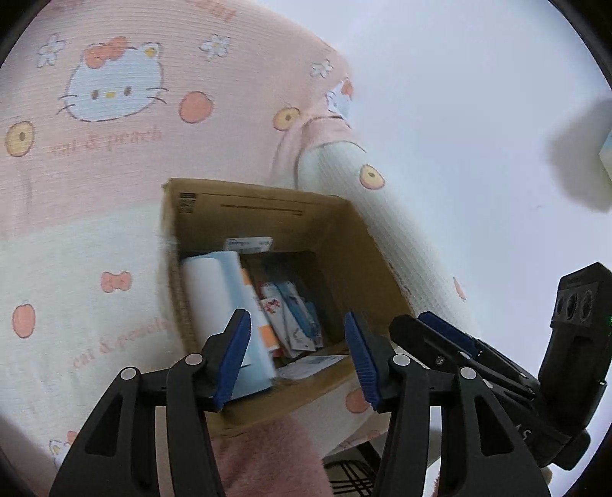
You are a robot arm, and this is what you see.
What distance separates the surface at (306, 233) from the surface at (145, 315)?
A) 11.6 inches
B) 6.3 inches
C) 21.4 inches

A

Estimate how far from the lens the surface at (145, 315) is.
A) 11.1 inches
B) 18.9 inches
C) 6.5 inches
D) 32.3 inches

A

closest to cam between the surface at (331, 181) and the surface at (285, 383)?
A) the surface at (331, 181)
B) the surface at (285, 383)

B

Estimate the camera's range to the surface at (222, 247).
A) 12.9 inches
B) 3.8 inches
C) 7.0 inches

A

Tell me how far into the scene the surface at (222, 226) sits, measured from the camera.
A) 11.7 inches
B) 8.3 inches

A

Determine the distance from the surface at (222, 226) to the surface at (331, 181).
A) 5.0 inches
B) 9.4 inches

B

